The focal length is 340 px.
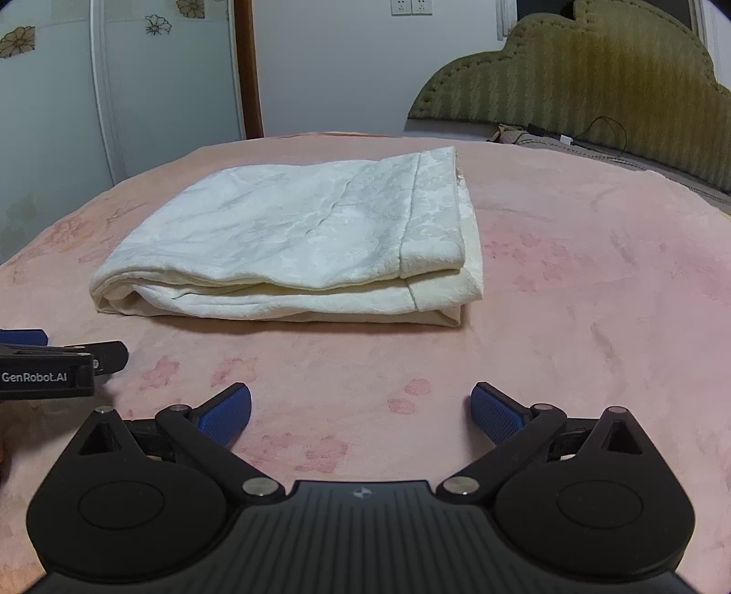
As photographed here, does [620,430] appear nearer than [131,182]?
Yes

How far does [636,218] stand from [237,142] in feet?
2.676

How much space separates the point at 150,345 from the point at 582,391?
9.69 inches

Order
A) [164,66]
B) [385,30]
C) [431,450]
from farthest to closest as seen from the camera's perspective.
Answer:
[385,30] > [164,66] > [431,450]

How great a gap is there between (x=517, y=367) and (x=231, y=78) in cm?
169.8

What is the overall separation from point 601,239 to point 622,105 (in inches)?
52.30

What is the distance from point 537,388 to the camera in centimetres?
14.8

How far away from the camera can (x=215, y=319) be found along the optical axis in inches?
7.84

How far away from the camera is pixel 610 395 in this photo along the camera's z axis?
139 millimetres

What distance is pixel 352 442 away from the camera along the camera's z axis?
13.4cm

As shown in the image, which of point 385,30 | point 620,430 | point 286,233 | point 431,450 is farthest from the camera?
point 385,30

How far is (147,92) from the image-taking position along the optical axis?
0.816 metres

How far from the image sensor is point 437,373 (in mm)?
161

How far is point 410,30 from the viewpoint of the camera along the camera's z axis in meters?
1.079

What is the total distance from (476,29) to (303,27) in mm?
773

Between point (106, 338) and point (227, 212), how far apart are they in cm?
14.3

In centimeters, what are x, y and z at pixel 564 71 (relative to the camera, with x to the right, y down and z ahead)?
(80.7, -97.4, 95.6)

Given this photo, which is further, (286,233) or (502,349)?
(286,233)

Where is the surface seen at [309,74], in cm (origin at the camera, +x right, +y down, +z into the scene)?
(-26.3, -109.3, 129.5)

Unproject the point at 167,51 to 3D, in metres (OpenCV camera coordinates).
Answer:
(-0.729, -0.953, 0.823)

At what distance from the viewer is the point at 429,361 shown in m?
0.167

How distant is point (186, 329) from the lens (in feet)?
0.631

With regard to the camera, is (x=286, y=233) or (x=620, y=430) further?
(x=286, y=233)
